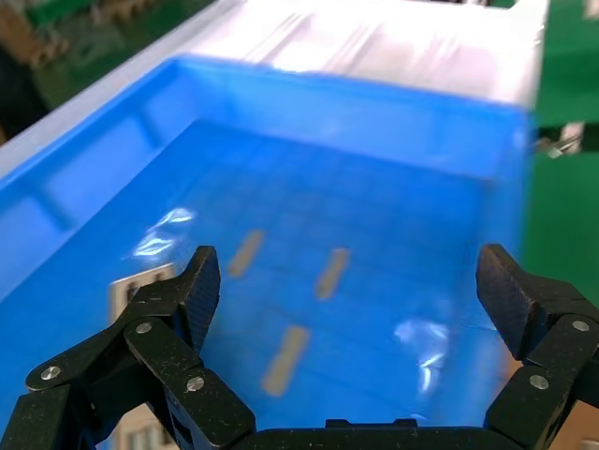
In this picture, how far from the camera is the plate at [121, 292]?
280 millimeters.
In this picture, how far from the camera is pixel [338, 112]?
345 millimeters.
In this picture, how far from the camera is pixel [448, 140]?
316 millimeters.
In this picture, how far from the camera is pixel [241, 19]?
557 millimeters.
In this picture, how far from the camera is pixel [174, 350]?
97 millimeters.
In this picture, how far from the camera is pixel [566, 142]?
718 millimeters.
